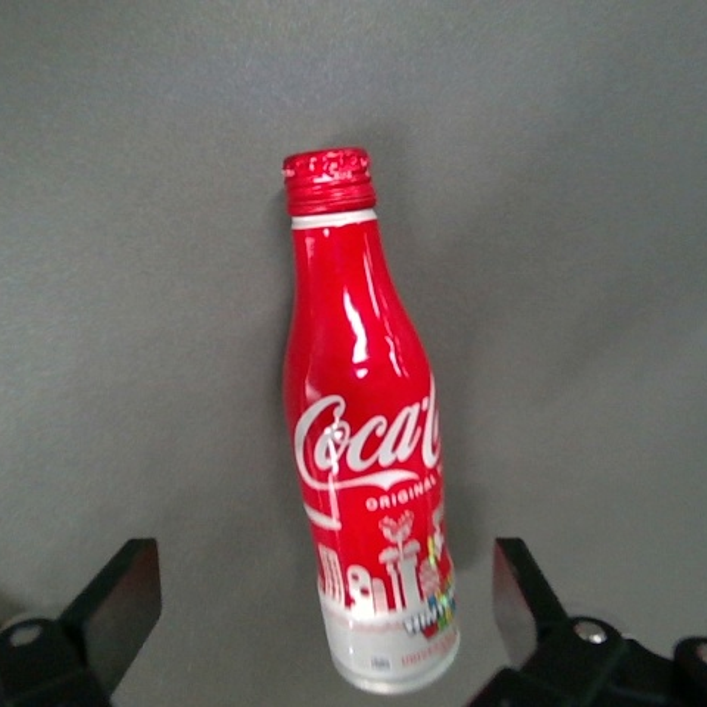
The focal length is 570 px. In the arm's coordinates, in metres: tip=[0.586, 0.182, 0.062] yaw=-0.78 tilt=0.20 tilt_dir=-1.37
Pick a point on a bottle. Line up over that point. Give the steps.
Bottle: at (364, 444)
Spot straight below the gripper: (312, 505)
Error right in the picture ≈ 0.015 m
Error up in the picture ≈ 0.023 m
Picture right, in the arm's axes = (cos(yaw), sin(yaw)) = (cos(-0.78), sin(-0.78)) = (0.711, -0.703)
Picture up, in the arm's axes = (-sin(yaw), cos(yaw)) = (0.703, 0.711)
Move = error right · picture right + error up · picture up = 0.015 · (0.711, -0.703) + 0.023 · (0.703, 0.711) = (0.027, 0.006) m
New position = tip + move = (0.586, 0.182) + (0.027, 0.006) = (0.613, 0.188) m
Length of the move = √(0.027² + 0.006²) = 0.028 m
Lined up to begin with (within 0.02 m)? 0.028 ≥ 0.02, so no
